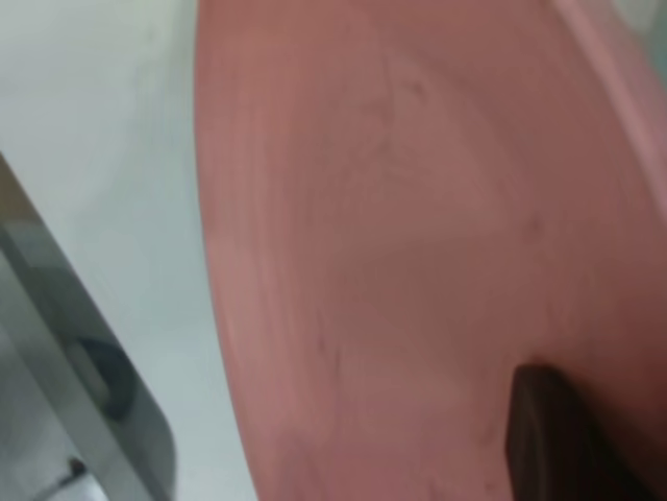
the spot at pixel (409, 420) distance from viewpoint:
0.209 meters
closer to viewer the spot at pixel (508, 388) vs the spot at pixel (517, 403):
the spot at pixel (517, 403)
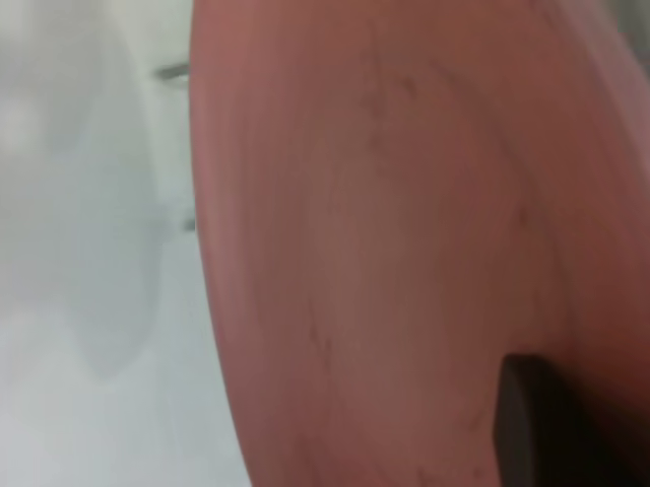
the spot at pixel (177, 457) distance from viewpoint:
0.397 meters
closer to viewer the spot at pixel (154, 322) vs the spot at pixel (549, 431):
the spot at pixel (549, 431)
